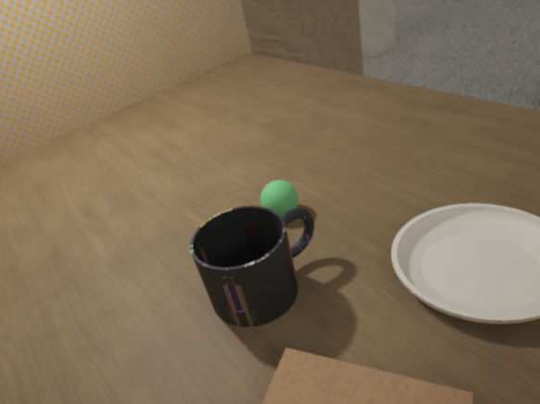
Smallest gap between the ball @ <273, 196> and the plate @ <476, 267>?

approx. 0.117 meters

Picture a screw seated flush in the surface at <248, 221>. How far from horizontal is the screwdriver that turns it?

approx. 0 degrees

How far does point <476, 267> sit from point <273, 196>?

approx. 0.206 meters

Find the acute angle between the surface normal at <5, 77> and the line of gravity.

approx. 90 degrees

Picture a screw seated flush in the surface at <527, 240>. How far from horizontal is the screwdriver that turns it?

approx. 69 degrees

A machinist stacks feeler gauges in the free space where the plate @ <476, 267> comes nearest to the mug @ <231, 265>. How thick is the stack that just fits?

approx. 0.073 meters

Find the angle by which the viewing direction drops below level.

approx. 34 degrees

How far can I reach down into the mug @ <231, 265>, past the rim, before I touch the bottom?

approx. 0.068 meters

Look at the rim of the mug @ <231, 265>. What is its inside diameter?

approx. 0.080 meters

